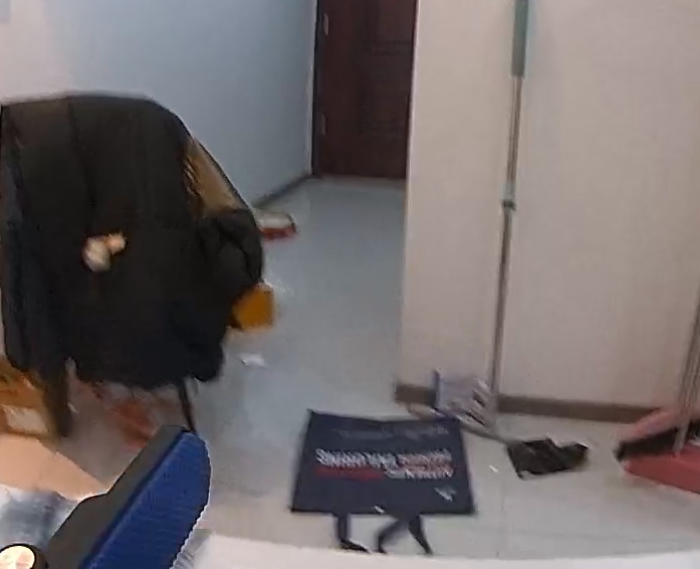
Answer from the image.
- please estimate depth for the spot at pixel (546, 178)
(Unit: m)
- 1.46 m.
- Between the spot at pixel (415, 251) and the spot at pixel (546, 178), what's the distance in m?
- 0.40 m.
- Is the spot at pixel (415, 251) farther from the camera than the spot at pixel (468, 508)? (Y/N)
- Y.
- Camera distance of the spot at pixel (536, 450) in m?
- 1.53 m.
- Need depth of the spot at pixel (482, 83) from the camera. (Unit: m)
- 1.43 m.
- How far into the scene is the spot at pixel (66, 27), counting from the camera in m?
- 1.85 m.
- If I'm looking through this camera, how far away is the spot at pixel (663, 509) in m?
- 1.29 m.
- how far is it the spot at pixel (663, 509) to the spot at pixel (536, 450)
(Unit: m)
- 0.37 m.
